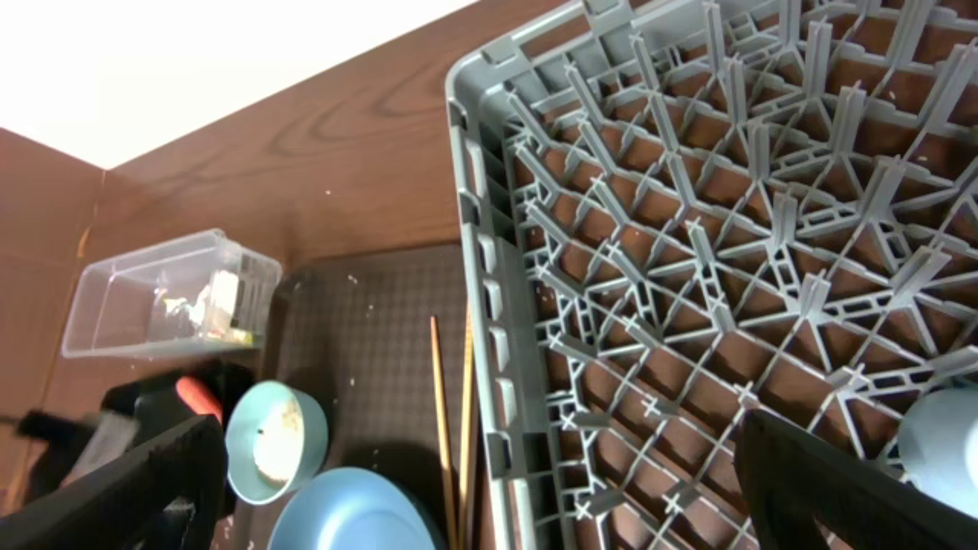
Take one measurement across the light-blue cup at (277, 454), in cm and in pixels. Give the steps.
Real span ≈ 12.0 cm
Opposite edges: (277, 382), (277, 497)
Span in the image = 497 - 382 = 115 px
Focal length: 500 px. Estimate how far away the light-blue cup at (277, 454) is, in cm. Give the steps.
Depth = focal length * real span / span in the image = 500 * 12.0 / 115 = 52.2 cm
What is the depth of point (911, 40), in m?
0.339
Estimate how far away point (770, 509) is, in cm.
7.6
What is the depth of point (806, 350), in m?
0.333
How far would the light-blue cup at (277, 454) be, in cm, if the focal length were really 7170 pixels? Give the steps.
Depth = focal length * real span / span in the image = 7170 * 12.0 / 115 = 748.2 cm
